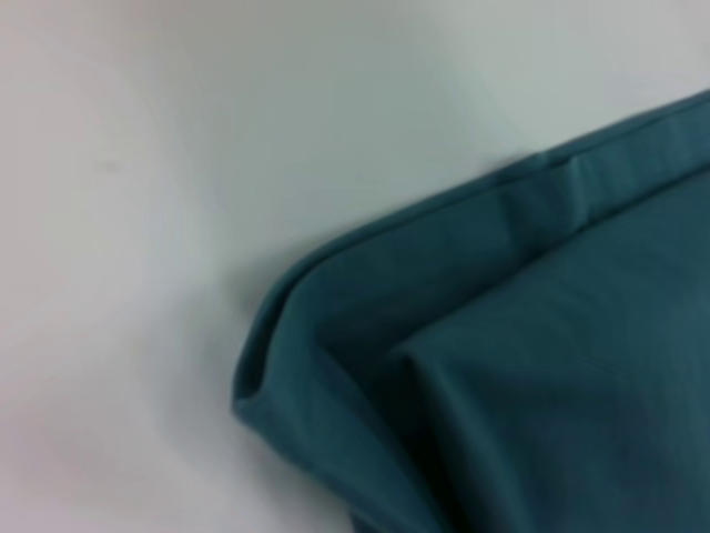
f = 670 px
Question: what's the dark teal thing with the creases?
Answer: a folded piece of fabric

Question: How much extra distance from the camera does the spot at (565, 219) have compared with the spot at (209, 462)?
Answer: about 6.8 cm

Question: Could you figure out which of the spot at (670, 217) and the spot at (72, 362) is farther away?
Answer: the spot at (670, 217)

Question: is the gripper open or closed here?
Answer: can't tell, no gripper in view

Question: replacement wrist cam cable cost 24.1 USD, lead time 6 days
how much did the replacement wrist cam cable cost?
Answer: The replacement wrist cam cable cost 24.1 USD.

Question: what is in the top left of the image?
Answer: It's just a plain, pale surface, probably a tabletop.

